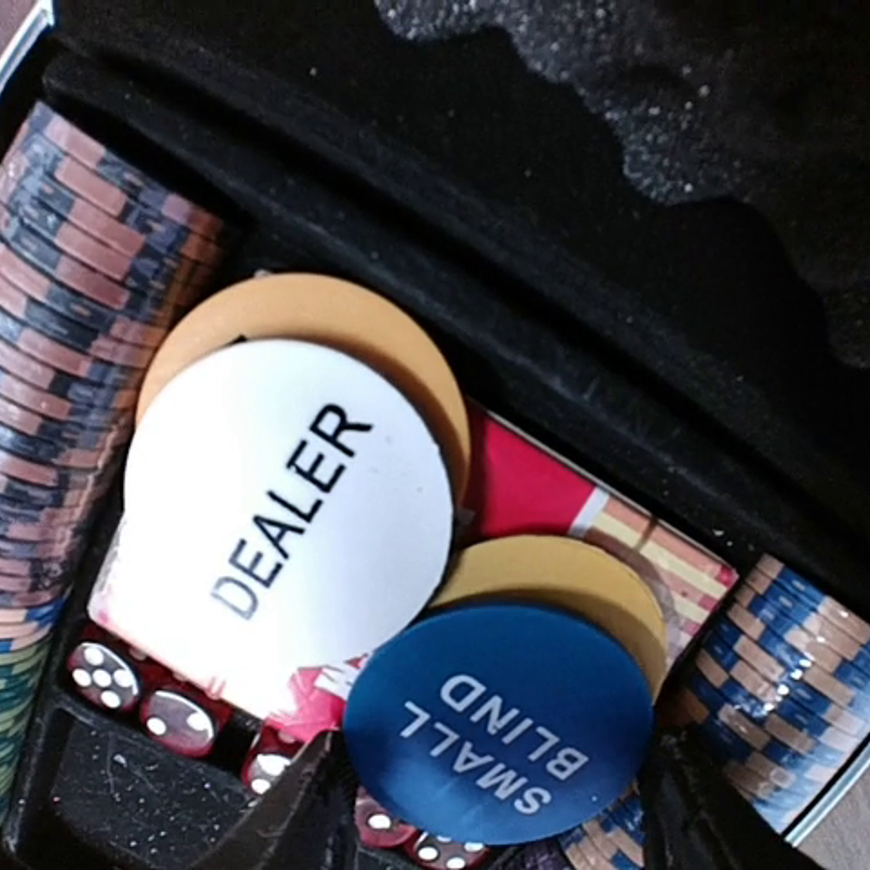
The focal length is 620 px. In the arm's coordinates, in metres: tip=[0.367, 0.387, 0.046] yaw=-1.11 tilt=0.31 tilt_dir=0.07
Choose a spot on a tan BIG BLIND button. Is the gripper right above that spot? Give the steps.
Tan BIG BLIND button: at (571, 575)
Spot straight below the gripper: (499, 760)
Gap right in the picture ≈ 0.011 m
Gap up in the picture ≈ 0.034 m
Picture right, in the arm's axes = (cos(yaw), sin(yaw)) = (cos(-1.11), sin(-1.11)) = (0.445, -0.896)
Picture up, in the arm's axes = (-sin(yaw), cos(yaw)) = (0.896, 0.445)
Move = gap right × picture right + gap up × picture up = 0.011 × (0.445, -0.896) + 0.034 × (0.896, 0.445) = (0.035, 0.005) m
Goal = tip + move = (0.367, 0.387) + (0.035, 0.005) = (0.402, 0.392) m
Length of the move = √(0.035² + 0.005²) = 0.035 m
Lined up (within 0.02 m)? 0.035 ≥ 0.02, so no
